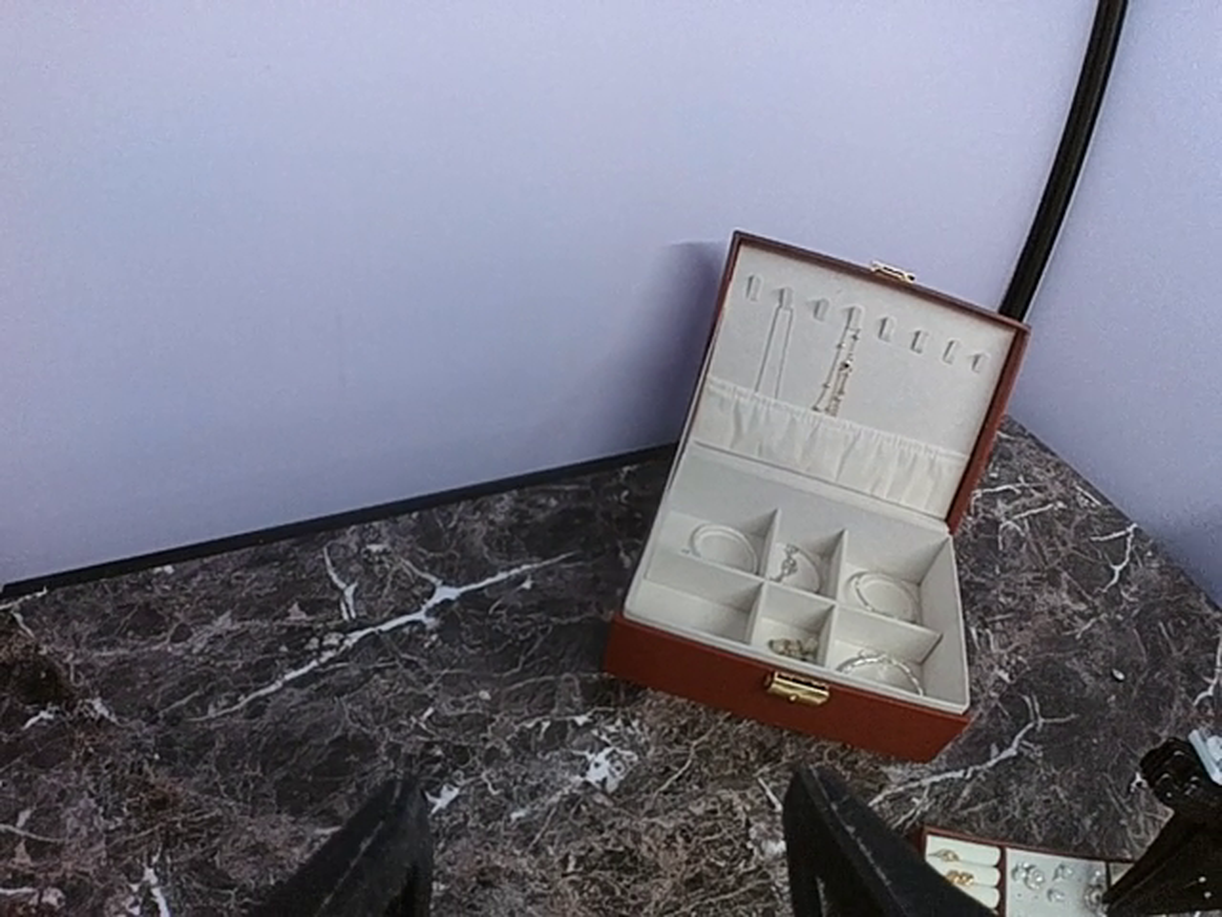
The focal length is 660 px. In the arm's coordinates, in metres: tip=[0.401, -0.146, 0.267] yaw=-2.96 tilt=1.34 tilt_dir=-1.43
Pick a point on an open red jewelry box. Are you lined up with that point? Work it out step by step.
Open red jewelry box: at (802, 679)
Spot straight below the gripper: below the image
Gap right in the image ≈ 0.144 m
Gap up in the image ≈ 0.163 m
Image right, in the arm's axes = (cos(yaw), sin(yaw)) = (cos(-2.96), sin(-2.96)) = (-0.984, -0.181)
Image up, in the arm's axes = (-sin(yaw), cos(yaw)) = (0.181, -0.984)
Move = gap right × image right + gap up × image up = 0.144 × (-0.984, -0.181) + 0.163 × (0.181, -0.984) = (-0.112, -0.186) m
Target = tip + move = (0.401, -0.146) + (-0.112, -0.186) = (0.289, -0.332) m
Length of the move = √((-0.112)² + (-0.186)²) = 0.217 m
Lined up (within 0.02 m)? 0.217 ≥ 0.02, so no
